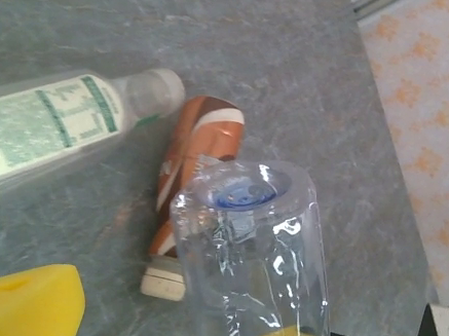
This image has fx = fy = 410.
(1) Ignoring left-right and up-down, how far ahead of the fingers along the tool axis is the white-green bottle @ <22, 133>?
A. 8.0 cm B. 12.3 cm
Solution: B
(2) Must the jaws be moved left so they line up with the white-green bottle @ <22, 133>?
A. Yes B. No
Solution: A
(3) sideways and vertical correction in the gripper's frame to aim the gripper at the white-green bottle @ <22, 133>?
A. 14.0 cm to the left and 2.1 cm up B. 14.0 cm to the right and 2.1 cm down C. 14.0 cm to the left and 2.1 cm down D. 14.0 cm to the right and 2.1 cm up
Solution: C
